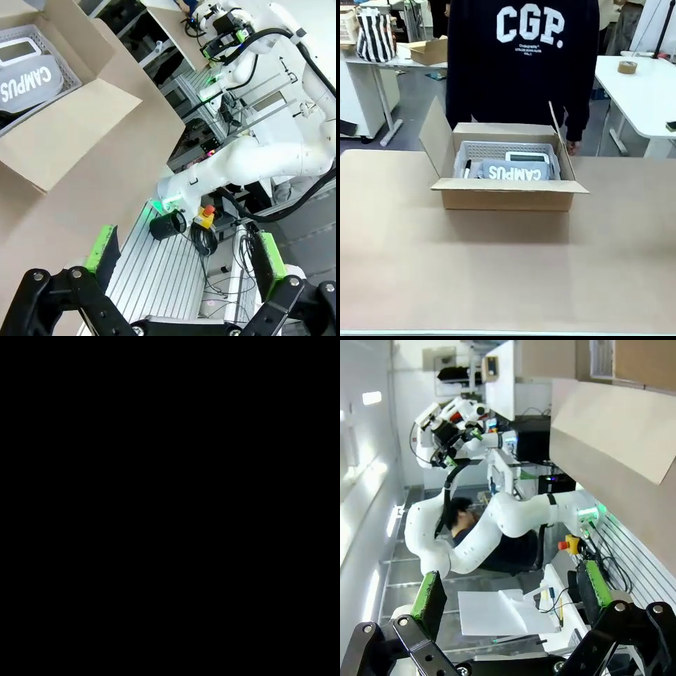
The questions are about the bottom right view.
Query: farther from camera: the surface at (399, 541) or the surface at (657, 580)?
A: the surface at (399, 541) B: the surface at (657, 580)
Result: A: the surface at (399, 541)
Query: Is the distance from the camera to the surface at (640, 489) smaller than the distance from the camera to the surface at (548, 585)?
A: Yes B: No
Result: A: Yes
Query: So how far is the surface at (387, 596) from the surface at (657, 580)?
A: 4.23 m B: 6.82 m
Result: A: 4.23 m
